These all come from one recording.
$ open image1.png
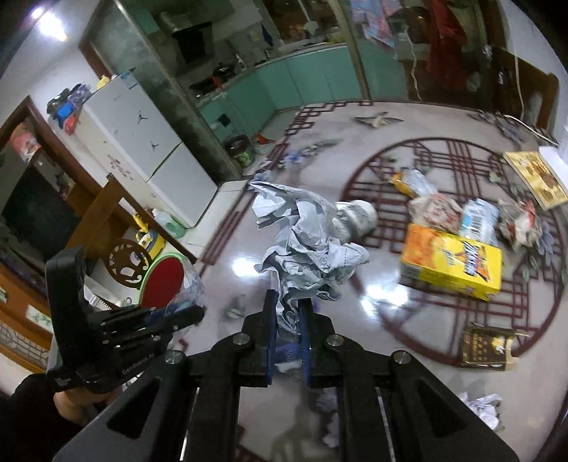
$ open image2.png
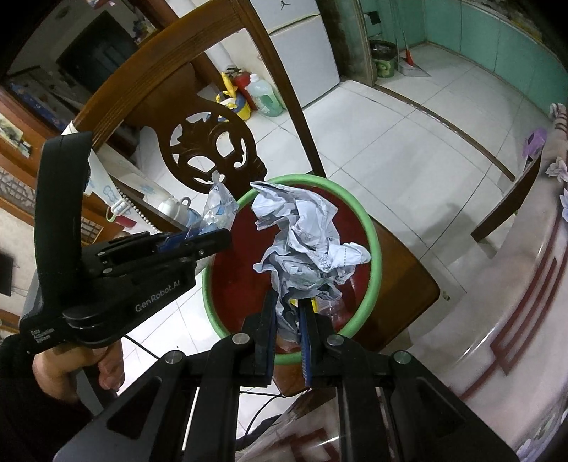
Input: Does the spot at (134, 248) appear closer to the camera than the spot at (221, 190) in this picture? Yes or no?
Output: yes
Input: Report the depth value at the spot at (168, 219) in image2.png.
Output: 415 mm
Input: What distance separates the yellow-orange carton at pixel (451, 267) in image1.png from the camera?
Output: 187 mm
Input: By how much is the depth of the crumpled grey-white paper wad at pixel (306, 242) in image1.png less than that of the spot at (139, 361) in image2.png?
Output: 993 mm
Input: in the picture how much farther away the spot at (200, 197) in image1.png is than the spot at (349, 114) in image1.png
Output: 1322 mm
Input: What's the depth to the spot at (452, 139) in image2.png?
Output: 870 mm
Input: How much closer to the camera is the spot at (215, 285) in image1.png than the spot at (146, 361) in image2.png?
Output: 730 mm
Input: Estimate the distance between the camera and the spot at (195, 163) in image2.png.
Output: 1452 mm
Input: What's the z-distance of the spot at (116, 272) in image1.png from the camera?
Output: 601 mm
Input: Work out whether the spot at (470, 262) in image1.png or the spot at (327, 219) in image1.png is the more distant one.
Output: the spot at (470, 262) in image1.png
